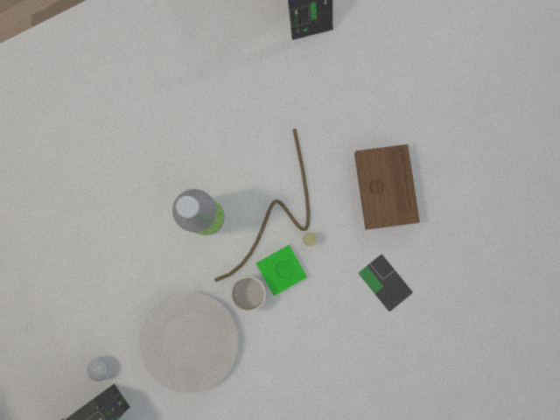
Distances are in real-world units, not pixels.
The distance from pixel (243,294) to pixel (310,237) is 15 cm.
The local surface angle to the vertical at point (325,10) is 23°.
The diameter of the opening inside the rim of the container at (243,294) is 5 cm.
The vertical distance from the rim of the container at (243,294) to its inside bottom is 4 cm.
